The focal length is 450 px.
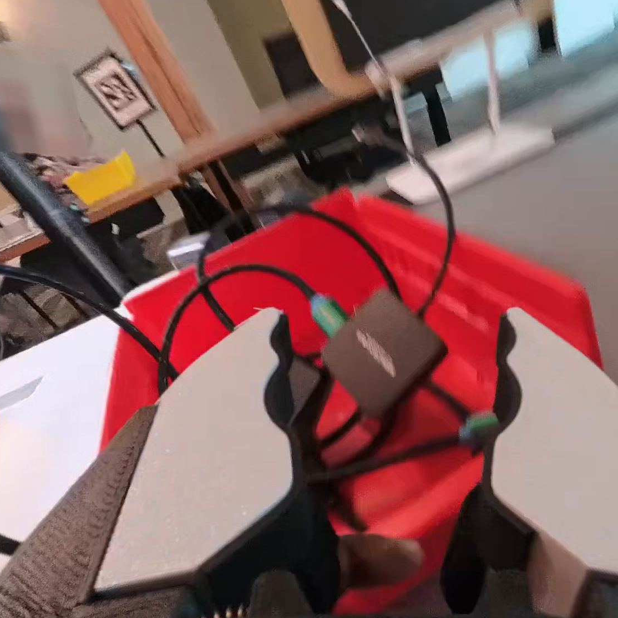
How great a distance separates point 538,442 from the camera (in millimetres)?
72

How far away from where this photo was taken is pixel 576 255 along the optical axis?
0.36 m

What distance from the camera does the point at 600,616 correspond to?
0.160 feet

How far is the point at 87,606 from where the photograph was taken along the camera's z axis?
61mm

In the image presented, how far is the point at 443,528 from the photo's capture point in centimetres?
17.2

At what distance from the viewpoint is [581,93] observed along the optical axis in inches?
28.20

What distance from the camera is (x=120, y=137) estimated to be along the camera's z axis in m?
4.65

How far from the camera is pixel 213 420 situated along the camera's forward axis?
0.295ft

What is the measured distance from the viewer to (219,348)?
0.11 m
